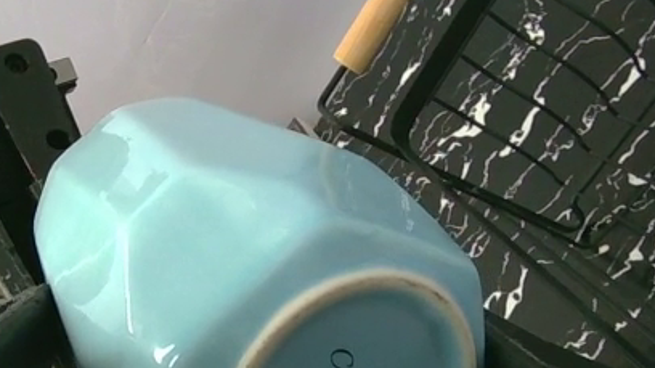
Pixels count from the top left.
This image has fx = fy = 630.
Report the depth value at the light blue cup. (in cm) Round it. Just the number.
9
